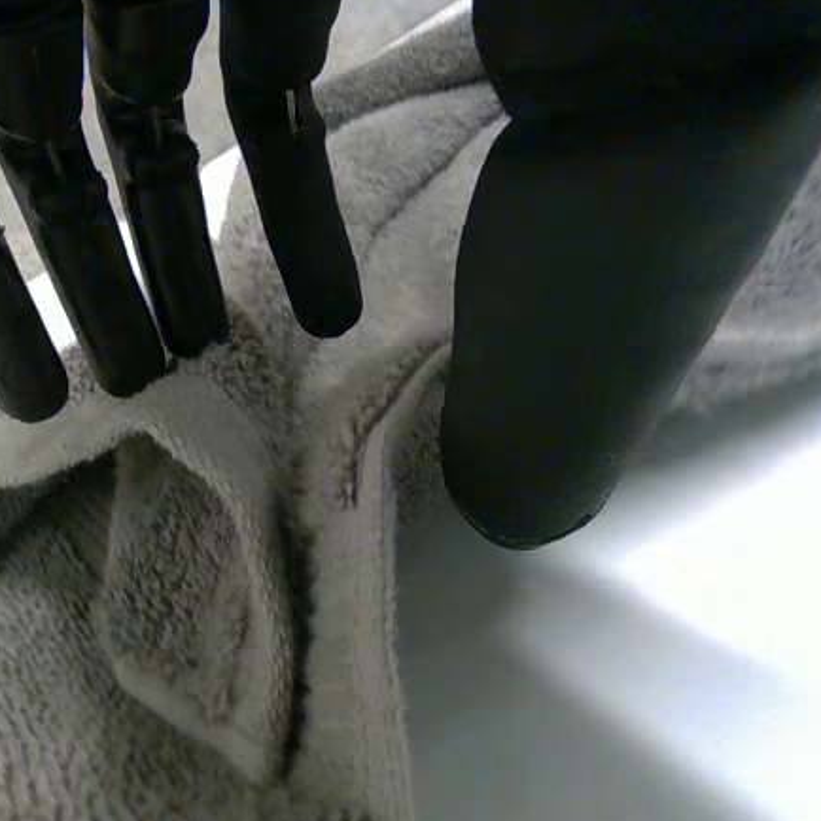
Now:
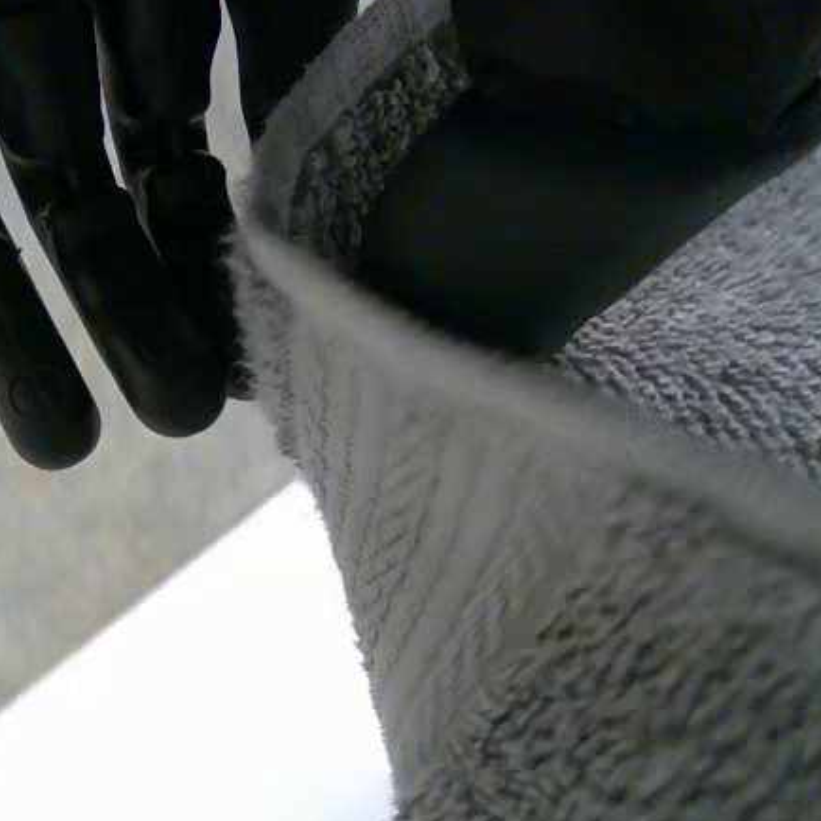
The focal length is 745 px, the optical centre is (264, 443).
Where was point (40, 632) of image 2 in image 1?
out of view
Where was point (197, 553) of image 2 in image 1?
out of view
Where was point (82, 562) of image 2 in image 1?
out of view
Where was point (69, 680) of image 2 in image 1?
out of view
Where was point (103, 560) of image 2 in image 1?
out of view
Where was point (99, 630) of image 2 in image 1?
out of view
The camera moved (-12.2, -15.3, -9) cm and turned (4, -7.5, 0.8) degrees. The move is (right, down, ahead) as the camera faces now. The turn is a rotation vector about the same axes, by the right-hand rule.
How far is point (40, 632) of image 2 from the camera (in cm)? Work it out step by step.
In image 1: out of view, so can't triangulate
Estimated depth ~ 71.6 cm
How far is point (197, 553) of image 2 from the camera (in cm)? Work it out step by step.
In image 1: out of view, so can't triangulate
Estimated depth ~ 75.1 cm
